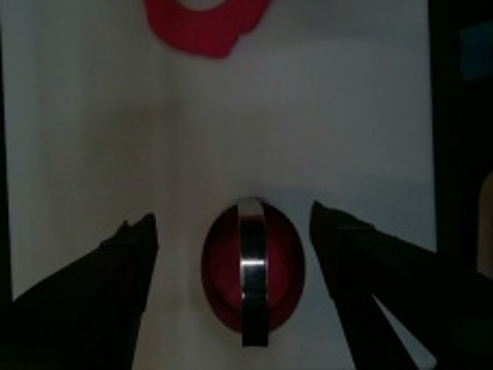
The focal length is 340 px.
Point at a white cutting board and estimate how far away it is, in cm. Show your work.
Location: (329, 100)
Endpoints: (9, 146), (430, 134)
Span in pixels = sqrt((430 - 9)^2 + (146 - 134)^2) = 421 px
Physical span ≈ 24.6 cm
Depth = focal length * physical span / span in pixels = 340 * 24.6 / 421 = 19.9 cm
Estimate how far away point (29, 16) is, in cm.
20.2
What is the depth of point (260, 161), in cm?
19.4
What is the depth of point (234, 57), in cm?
19.3
